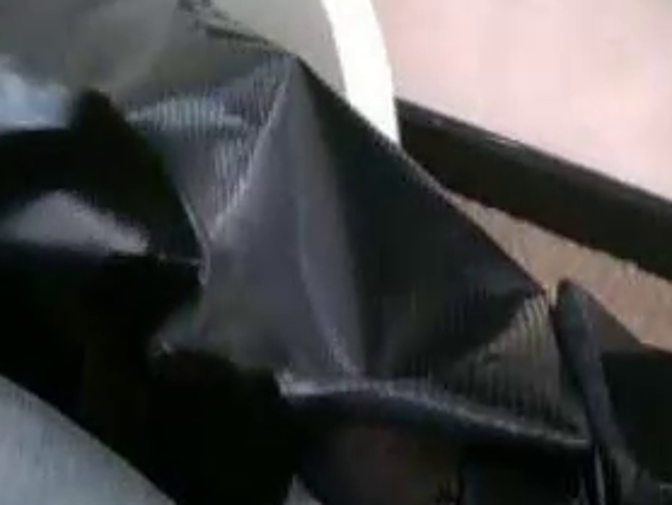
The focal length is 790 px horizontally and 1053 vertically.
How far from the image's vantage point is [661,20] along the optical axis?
0.387m

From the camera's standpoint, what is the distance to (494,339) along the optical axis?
11.4cm

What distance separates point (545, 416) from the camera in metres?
0.103

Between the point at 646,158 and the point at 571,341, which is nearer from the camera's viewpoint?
the point at 571,341

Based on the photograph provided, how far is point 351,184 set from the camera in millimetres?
127

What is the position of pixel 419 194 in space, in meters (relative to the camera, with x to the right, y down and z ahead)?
(0.014, -0.007, 0.126)

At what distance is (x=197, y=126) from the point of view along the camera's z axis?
134 mm

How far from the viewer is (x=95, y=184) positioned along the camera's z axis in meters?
0.135

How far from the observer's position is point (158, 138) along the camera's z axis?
5.33 inches

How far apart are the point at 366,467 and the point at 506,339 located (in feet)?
0.081

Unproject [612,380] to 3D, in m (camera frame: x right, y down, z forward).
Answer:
(0.038, 0.013, 0.104)

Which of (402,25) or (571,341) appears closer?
(571,341)

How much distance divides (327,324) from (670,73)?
0.346 meters

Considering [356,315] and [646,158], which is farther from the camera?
[646,158]

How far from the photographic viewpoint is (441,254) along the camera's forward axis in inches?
4.78

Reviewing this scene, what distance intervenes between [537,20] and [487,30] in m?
0.032

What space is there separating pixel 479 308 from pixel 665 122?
35.0 centimetres

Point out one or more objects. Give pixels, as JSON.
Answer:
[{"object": "garbage bag", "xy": [76, 300]}]
